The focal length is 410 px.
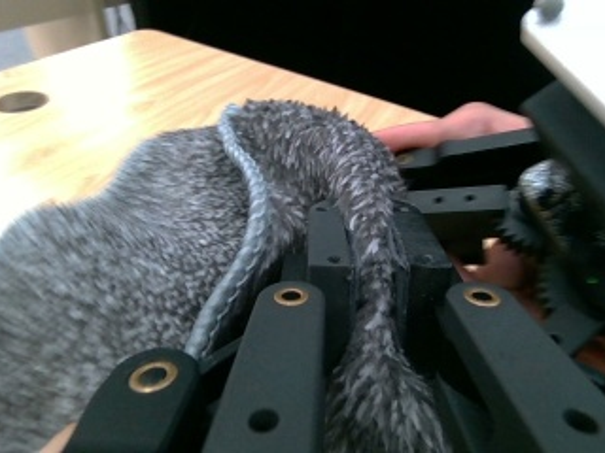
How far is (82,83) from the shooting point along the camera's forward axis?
0.47 metres

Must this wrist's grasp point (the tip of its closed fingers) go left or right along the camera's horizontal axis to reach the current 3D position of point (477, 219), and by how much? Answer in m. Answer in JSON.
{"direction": "right", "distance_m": 0.041}

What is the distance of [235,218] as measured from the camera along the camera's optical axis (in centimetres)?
12.3

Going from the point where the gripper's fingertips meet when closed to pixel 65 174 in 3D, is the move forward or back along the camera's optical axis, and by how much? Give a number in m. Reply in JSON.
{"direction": "forward", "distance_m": 0.232}

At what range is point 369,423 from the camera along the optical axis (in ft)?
0.22

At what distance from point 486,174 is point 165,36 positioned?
582 mm

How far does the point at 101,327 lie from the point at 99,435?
0.06 meters

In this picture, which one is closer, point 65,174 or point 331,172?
point 331,172

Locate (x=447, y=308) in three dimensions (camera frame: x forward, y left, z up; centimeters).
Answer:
(7.0, -2.5, -1.4)

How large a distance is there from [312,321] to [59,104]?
0.47 meters

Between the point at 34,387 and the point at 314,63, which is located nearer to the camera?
the point at 34,387

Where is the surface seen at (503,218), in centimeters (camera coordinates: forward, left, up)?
(12.1, -6.1, 0.3)

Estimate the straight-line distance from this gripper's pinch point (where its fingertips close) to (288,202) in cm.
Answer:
2.3

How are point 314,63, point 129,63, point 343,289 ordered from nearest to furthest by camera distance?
point 343,289 < point 129,63 < point 314,63

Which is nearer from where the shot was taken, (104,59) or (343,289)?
(343,289)

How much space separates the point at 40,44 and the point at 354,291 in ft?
6.32

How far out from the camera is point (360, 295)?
83 millimetres

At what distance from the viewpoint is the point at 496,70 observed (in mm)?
840

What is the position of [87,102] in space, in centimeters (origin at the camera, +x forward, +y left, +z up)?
(43.7, 22.4, 13.0)

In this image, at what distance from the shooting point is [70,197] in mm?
323

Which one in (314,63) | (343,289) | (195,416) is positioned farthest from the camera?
(314,63)

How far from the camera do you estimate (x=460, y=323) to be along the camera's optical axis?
65 mm

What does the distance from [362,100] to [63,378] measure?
0.44m

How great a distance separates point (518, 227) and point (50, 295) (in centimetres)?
13.1

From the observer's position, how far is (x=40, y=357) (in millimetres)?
104

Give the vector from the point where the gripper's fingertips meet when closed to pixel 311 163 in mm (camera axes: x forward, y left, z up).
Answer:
(1, 12, 25)

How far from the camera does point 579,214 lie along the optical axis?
0.10 m
